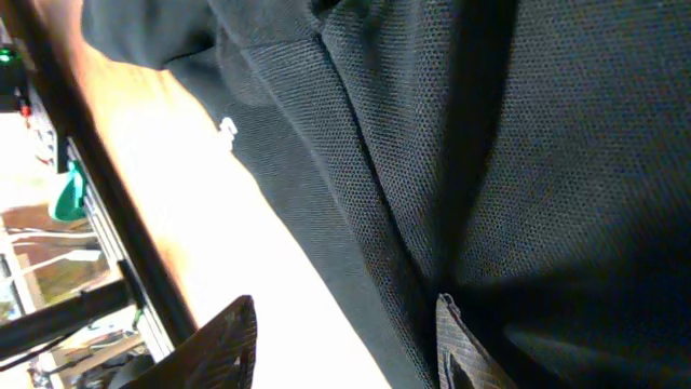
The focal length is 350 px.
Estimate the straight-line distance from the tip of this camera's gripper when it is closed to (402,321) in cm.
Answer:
1.9

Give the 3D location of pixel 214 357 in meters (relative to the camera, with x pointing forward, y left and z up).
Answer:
(0.069, 0.025, -0.033)

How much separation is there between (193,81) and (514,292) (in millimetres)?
153

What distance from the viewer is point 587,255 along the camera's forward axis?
0.250 ft

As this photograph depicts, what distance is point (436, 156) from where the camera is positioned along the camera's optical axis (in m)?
0.082

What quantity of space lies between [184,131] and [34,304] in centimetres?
167.1

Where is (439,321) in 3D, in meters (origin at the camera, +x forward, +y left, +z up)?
(0.086, -0.024, -0.032)

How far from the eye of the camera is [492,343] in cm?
6.9

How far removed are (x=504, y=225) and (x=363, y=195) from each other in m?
0.037

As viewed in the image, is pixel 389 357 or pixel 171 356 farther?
pixel 389 357

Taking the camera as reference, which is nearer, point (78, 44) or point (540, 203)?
point (540, 203)

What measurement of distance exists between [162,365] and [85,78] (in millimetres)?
338

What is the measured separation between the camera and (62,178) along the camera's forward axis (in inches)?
13.32

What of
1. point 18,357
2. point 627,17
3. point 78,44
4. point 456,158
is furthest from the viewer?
point 78,44

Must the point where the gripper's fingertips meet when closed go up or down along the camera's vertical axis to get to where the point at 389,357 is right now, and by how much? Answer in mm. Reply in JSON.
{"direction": "down", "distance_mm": 22}

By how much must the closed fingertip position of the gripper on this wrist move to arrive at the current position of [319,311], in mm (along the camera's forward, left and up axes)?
(71, 11, -21)

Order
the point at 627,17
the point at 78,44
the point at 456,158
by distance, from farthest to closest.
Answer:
the point at 78,44 > the point at 456,158 > the point at 627,17

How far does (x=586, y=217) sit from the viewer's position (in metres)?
0.074

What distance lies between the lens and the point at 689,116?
0.060m

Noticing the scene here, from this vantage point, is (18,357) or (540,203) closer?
(540,203)

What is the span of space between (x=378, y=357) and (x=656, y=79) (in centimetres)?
11.1

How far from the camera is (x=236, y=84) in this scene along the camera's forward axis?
13.7 cm

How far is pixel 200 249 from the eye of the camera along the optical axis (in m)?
0.232

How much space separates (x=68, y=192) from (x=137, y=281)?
0.406ft

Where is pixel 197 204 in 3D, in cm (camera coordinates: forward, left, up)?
(22.1, 9.2, -0.7)

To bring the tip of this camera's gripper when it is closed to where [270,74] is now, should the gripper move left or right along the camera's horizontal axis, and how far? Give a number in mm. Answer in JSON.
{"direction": "left", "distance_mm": 22}

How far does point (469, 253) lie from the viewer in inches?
3.64
